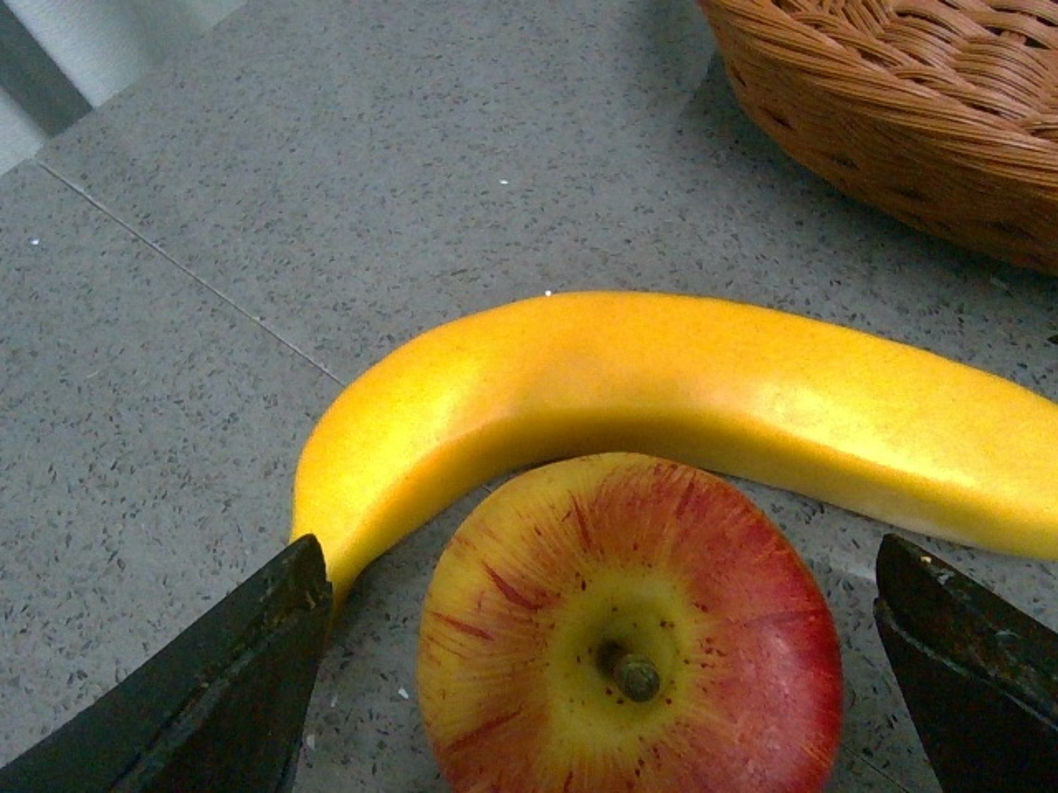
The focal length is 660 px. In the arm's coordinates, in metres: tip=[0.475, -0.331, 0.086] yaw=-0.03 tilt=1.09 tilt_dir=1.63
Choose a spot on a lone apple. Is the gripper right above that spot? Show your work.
Lone apple: pixel (629, 646)
Going straight down, the gripper lands at: (587, 545)
Error right in the picture ≈ 0.004 m
Error up in the picture ≈ -0.014 m
Picture right, in the arm's axes = (cos(yaw), sin(yaw)) = (cos(-0.03), sin(-0.03)) = (1.000, -0.030)
Picture up, in the arm's axes = (-sin(yaw), cos(yaw)) = (0.030, 1.000)
Move = error right × picture right + error up × picture up = 0.004 × (1.000, -0.030) + (-0.014) × (0.030, 1.000) = (0.004, -0.014) m
Goal = tip + move = (0.475, -0.331) + (0.004, -0.014) = (0.479, -0.345) m
Distance to move = √(0.004² + (-0.014)²) = 0.015 m
Lined up (within 0.02 m)? 0.015 < 0.02, so yes
